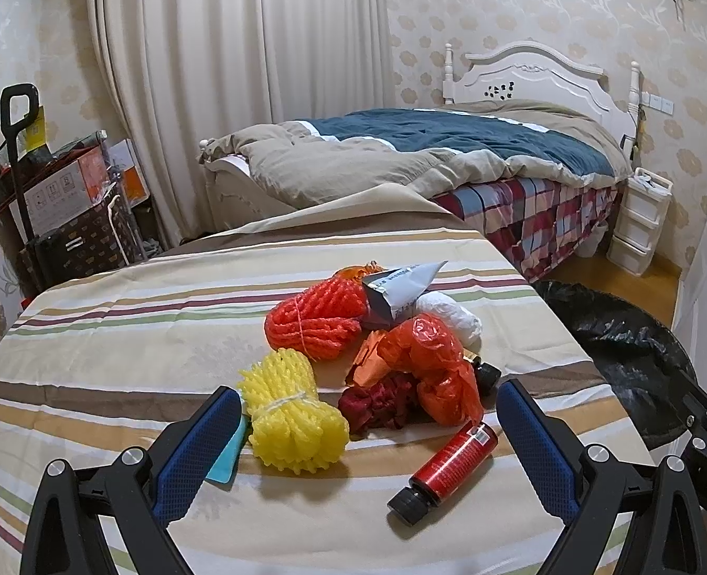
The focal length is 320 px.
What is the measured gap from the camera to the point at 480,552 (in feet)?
0.384

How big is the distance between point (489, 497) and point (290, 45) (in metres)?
2.319

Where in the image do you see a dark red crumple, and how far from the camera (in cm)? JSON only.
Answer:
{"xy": [381, 407], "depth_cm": 18.9}

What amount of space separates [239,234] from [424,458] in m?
0.388

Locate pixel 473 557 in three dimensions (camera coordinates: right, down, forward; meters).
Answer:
(0.062, 0.142, 0.115)

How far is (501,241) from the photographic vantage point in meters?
0.715

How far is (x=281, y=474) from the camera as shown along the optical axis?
6.65 inches

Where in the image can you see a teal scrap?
[228,456]

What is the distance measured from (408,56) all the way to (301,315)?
9.303 feet

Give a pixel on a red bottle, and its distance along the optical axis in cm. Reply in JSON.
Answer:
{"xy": [445, 464], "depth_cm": 14.7}

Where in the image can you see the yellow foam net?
(291, 425)

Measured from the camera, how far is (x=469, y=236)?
0.401m

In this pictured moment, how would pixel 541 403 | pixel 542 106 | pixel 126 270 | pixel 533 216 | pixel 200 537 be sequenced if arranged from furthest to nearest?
pixel 542 106, pixel 533 216, pixel 126 270, pixel 541 403, pixel 200 537

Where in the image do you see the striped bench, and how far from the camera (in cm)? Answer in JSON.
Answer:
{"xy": [117, 343], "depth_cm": 27.4}

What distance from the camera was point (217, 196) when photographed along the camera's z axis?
1.593 m

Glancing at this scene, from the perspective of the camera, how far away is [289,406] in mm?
161

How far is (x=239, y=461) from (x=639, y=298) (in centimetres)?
184.4

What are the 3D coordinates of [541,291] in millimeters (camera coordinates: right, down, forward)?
(255, 4, 387)

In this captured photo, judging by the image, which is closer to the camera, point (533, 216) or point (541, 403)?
point (541, 403)

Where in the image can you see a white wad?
[450,312]

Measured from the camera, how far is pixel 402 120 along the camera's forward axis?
141.7cm

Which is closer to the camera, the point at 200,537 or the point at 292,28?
the point at 200,537

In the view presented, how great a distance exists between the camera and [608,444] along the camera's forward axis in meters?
0.149
